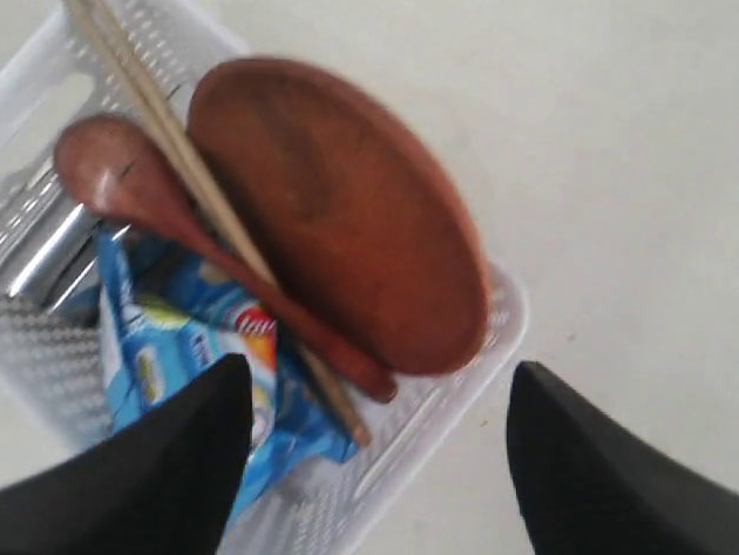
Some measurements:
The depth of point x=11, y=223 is 31 cm.
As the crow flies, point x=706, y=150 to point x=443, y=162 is 13 cm.
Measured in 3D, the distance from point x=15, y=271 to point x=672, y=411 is 34 cm.
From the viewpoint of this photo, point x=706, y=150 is 28 cm away.
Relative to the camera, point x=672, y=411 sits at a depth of 28 cm.
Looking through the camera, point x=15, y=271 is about 31 cm away.
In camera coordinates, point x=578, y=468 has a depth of 9 cm.
